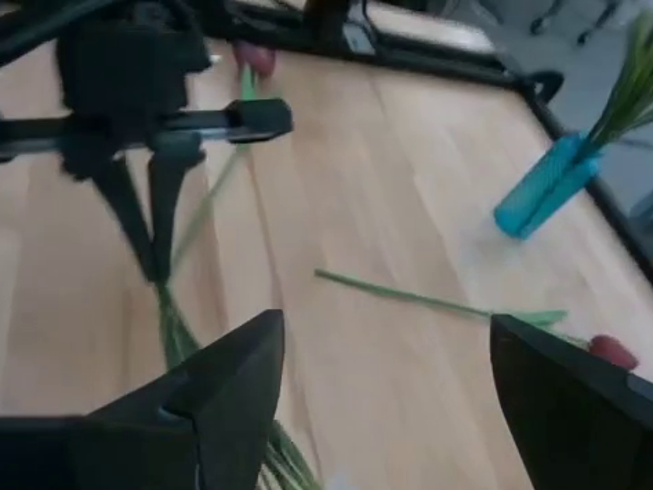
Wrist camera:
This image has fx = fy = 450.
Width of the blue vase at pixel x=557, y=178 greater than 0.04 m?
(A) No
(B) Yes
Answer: B
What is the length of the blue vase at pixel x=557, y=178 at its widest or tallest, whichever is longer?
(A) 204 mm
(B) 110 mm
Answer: B
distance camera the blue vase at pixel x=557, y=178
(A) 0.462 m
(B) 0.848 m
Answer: A
